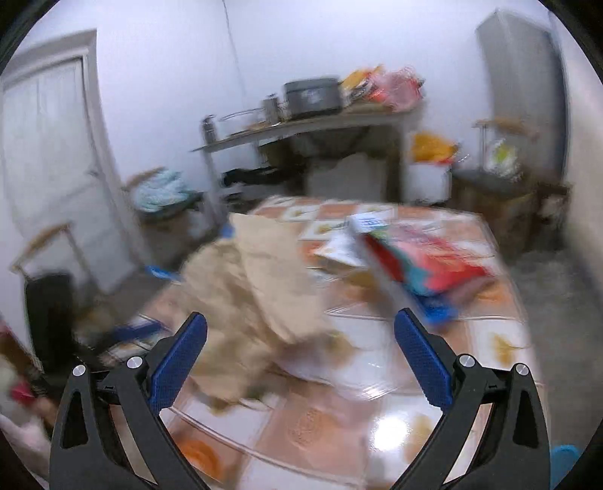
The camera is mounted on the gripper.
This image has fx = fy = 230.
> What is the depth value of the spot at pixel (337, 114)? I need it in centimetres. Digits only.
86.5
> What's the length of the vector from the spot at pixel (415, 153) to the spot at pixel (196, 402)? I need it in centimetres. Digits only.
202.2
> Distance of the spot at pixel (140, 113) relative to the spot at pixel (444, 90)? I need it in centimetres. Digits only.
254.6
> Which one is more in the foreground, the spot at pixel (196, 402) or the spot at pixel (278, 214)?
spot at pixel (196, 402)
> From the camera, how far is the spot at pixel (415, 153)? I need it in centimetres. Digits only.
162.3
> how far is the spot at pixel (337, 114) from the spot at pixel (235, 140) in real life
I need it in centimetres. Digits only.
57.0
